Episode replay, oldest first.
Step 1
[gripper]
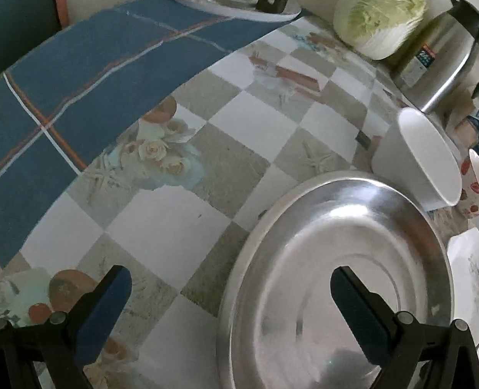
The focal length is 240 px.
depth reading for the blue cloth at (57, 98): 179 mm
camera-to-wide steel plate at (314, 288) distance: 159 mm
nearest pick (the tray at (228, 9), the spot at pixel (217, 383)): the spot at pixel (217, 383)
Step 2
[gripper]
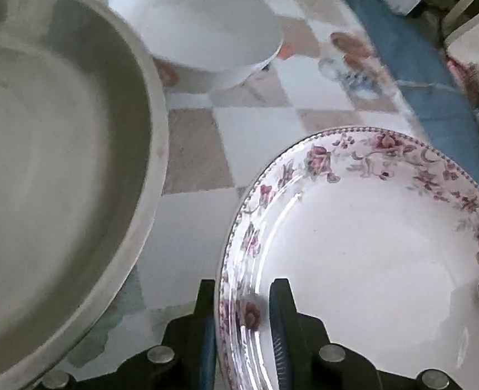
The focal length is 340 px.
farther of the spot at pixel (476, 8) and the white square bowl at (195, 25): the spot at pixel (476, 8)
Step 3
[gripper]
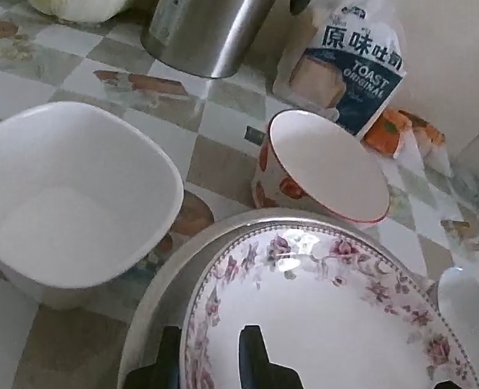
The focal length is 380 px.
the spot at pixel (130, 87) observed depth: 343 mm
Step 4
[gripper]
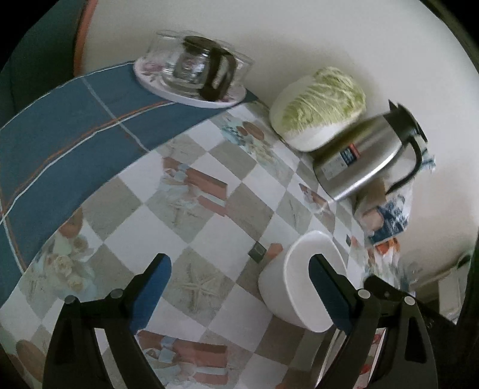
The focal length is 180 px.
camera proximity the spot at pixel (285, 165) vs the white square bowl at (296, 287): the white square bowl at (296, 287)
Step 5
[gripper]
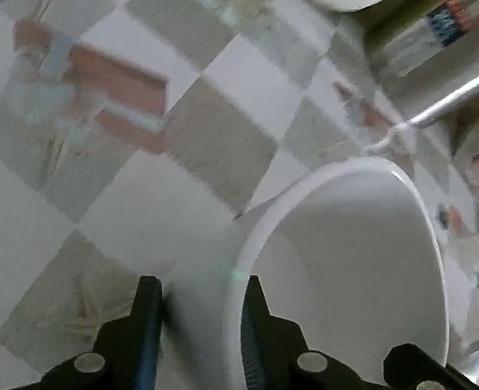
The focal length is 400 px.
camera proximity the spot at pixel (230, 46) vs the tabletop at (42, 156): the tabletop at (42, 156)
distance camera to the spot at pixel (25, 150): 162 mm
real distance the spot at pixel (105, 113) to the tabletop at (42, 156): 42 mm
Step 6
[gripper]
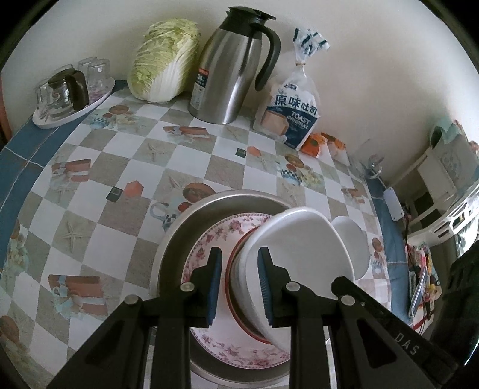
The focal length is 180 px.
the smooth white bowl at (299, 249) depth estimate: 167 mm
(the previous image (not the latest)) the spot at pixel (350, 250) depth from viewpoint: 158 mm
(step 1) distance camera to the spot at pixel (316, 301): 155 mm
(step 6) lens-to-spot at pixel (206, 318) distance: 65 mm
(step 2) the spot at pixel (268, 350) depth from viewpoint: 120 mm
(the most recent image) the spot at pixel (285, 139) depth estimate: 418 mm
